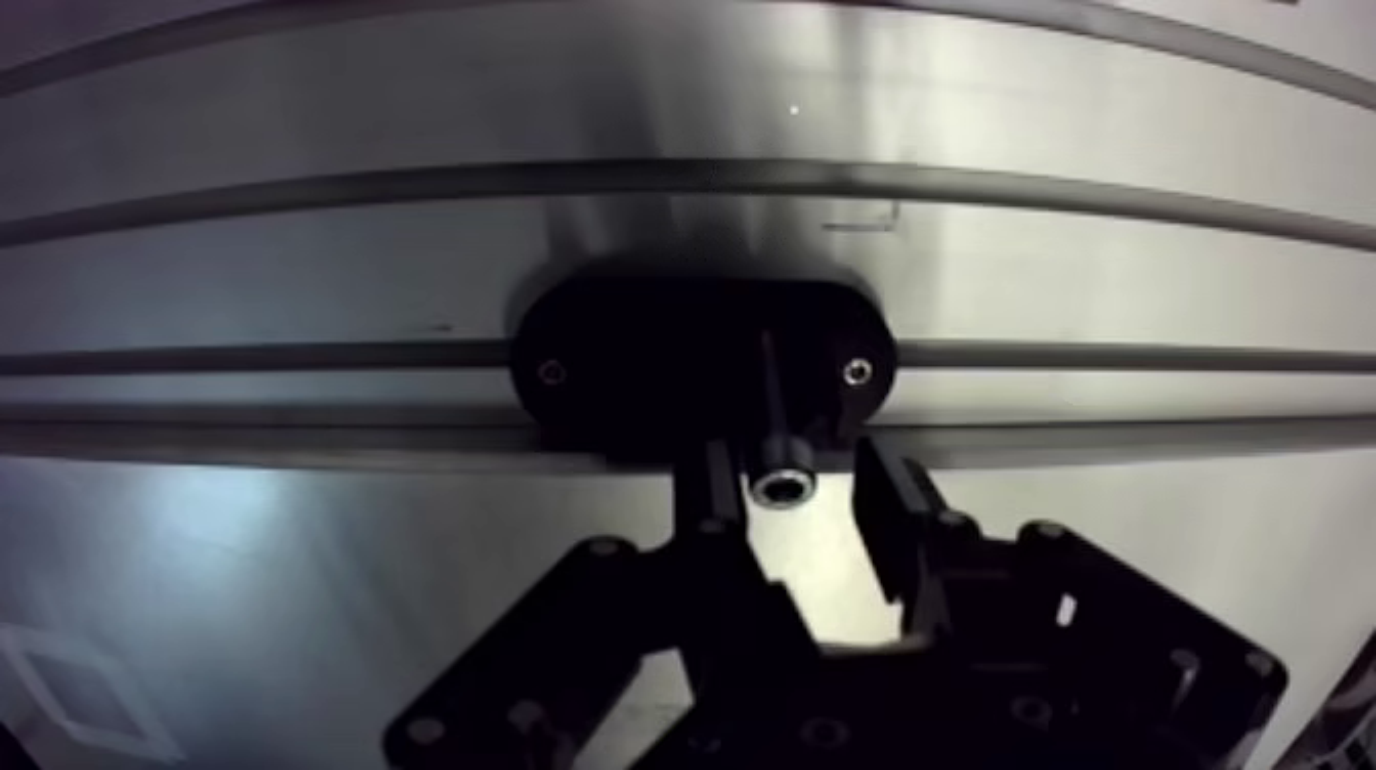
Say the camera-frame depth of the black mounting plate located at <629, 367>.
About 205 mm
